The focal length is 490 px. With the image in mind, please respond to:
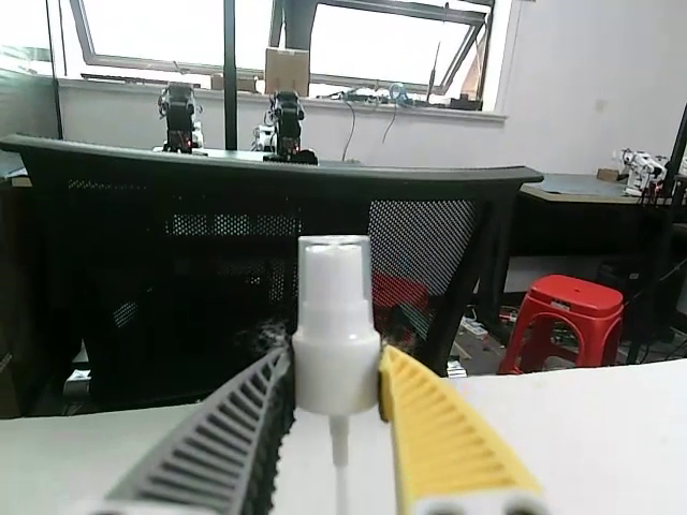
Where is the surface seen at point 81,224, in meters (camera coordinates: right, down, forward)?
(-0.238, -0.027, 0.463)

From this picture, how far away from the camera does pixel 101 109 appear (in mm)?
1794

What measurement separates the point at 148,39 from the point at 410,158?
43.22 inches

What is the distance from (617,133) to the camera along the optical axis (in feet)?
6.99

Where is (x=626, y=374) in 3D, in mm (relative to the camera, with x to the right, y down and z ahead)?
(248, 102, 414)

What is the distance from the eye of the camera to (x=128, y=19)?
173.8cm

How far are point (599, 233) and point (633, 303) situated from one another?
32.1 cm

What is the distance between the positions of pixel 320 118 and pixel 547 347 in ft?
3.87

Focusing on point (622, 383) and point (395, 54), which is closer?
point (622, 383)

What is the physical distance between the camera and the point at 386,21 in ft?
6.08

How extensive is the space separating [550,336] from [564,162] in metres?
0.99

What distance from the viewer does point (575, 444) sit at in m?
0.33

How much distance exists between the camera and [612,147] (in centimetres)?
215.4

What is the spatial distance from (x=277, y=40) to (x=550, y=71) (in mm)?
1104

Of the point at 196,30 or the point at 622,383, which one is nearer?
the point at 622,383

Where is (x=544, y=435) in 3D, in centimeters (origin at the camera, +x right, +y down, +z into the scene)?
(14.3, 12.3, 33.2)

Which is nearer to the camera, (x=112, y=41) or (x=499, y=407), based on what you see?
(x=499, y=407)

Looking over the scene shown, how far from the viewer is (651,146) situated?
216.2 centimetres

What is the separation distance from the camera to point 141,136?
6.035 ft

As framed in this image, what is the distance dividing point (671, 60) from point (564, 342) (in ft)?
4.58

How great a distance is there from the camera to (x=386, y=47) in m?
1.89
